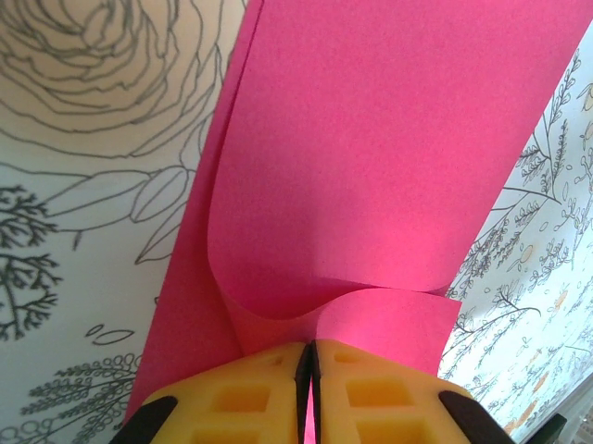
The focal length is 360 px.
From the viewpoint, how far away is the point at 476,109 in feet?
0.31

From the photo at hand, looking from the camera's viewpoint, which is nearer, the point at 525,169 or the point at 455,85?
the point at 455,85

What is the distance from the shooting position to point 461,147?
0.10 meters

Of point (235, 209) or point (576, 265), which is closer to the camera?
point (235, 209)

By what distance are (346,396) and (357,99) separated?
2.19 inches

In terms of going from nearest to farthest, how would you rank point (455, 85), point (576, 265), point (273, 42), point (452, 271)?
point (273, 42), point (455, 85), point (452, 271), point (576, 265)

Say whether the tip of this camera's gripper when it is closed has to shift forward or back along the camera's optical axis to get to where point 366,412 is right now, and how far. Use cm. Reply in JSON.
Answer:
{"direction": "back", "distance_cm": 3.5}

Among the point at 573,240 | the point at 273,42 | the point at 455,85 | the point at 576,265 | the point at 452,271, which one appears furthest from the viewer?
the point at 576,265

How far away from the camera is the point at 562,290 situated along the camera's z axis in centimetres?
21.5

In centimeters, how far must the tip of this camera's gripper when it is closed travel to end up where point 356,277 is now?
2.4

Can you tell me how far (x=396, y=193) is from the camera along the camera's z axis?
89 millimetres

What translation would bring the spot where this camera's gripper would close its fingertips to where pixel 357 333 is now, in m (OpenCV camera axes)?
(0.015, -0.002, 0.010)

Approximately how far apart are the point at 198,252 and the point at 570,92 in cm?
13.3

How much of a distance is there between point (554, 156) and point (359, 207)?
98 mm

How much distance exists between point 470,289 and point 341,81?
10.4 cm

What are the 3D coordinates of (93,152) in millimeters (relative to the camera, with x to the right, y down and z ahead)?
(-28, -10, 49)

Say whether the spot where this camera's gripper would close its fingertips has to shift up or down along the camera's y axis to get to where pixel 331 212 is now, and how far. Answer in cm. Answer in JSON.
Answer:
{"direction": "up", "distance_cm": 3.7}

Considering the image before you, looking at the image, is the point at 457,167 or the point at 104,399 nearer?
the point at 104,399

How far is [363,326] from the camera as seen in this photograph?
0.10m

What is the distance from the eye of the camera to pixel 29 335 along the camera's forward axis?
5.3 cm

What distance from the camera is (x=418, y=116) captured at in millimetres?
82

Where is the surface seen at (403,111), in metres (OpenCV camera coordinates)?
(0.023, -0.024, 0.079)

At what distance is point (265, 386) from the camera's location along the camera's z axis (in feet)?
0.22

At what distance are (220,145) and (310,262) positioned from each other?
0.04 m

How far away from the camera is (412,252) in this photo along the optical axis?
103 mm

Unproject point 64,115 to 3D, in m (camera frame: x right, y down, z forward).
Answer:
(-0.030, -0.014, 0.045)

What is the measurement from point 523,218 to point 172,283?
5.30 inches
